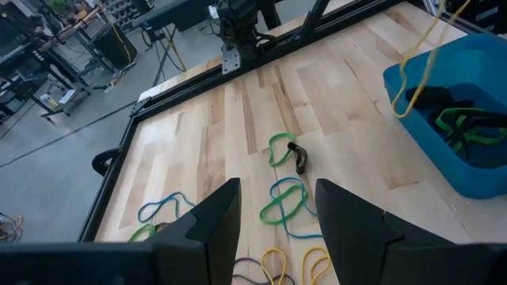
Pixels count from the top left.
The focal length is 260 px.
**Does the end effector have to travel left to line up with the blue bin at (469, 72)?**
No.

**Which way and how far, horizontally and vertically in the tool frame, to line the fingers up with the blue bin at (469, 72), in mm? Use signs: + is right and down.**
[281, -30]

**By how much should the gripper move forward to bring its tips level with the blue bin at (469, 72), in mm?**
264

